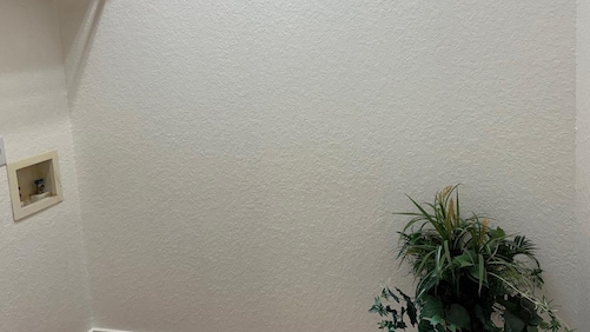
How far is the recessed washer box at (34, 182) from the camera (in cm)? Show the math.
Opposite edges: (31, 157), (38, 212)
Actual size: about 23.9 cm
Apparent size = sqrt((38 - 31)^2 + (212 - 157)^2) = 55 px
Focal length: about 490 px
Depth = focal length * actual size / apparent size = 490 * 23.9 / 55 = 212.9 cm
